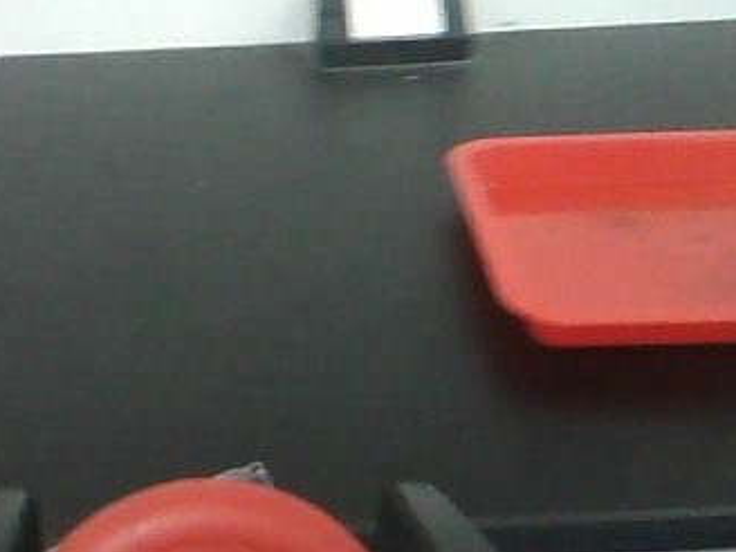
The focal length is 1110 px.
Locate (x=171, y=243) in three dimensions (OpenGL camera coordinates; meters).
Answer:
(-0.136, 0.023, -0.761)

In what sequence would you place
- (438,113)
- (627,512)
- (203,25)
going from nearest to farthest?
1. (627,512)
2. (438,113)
3. (203,25)

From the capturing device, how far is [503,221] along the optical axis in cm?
79.4

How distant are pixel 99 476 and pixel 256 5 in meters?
0.698

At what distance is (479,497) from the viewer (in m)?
0.544

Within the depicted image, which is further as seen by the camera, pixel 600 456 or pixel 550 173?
pixel 550 173

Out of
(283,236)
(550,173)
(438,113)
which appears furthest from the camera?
(438,113)

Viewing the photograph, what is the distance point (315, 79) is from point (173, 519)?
38.62 inches

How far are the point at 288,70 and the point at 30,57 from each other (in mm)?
274

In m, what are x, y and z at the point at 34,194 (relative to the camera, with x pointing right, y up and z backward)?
(-0.255, 0.064, -0.830)

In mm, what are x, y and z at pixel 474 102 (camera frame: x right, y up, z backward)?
(92, 153, -1003)

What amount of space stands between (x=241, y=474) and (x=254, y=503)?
0.451m

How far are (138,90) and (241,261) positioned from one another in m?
0.354

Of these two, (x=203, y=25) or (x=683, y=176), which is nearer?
(x=683, y=176)

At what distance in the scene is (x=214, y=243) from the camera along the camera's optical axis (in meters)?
0.762

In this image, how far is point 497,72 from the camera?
106.9 cm

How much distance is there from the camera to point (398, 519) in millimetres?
112

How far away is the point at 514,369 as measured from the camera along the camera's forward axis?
0.638 metres

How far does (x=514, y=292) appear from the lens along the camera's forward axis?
645mm

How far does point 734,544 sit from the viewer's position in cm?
53.9

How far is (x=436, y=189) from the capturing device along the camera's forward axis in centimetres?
84.4

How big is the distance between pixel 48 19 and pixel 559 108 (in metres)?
0.520

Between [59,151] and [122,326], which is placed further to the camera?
[59,151]
